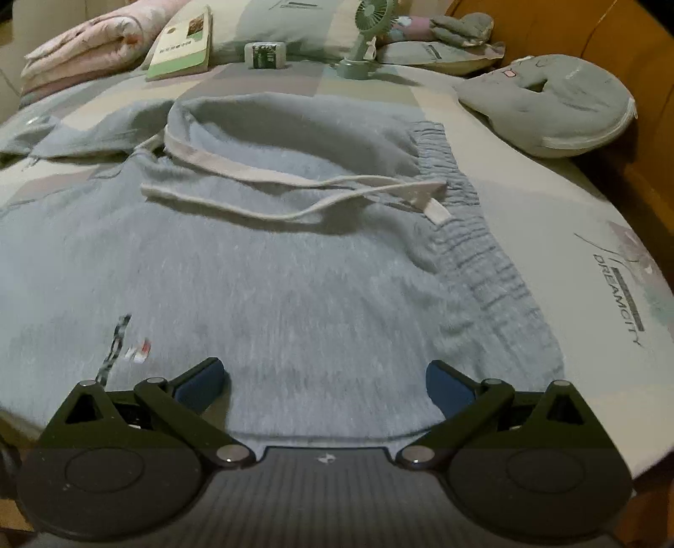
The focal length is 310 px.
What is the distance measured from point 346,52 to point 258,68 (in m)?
0.20

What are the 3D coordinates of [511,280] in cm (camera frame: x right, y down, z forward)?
(10.8, -0.5, 16.4)

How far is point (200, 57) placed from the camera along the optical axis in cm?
54.5

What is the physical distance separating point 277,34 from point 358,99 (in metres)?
0.37

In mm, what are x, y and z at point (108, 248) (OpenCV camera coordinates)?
(-167, -31, 194)

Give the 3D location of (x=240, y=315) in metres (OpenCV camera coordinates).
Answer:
(-0.050, 0.014, 0.172)

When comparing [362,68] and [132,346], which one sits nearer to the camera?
[132,346]

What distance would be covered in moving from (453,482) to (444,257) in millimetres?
165

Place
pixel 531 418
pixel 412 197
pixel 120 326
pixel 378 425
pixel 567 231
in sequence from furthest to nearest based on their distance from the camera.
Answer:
pixel 567 231 > pixel 412 197 > pixel 120 326 > pixel 378 425 > pixel 531 418

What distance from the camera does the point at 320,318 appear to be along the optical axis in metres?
0.17

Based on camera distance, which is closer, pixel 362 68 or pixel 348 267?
pixel 348 267

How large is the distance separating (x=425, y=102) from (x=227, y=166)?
402 millimetres

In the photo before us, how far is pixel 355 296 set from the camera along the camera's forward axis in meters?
0.18

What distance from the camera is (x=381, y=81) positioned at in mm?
527

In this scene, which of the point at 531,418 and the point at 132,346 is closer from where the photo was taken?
the point at 531,418

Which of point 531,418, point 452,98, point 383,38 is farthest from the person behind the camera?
point 383,38

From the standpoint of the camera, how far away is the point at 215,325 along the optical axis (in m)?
0.17

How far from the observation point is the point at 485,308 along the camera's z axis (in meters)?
0.16

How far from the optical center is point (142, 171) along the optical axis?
24.9cm

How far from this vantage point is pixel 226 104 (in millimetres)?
249

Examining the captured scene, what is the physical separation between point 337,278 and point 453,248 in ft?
0.26

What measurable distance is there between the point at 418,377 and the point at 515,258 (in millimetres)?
145

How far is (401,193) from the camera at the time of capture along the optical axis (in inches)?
8.42
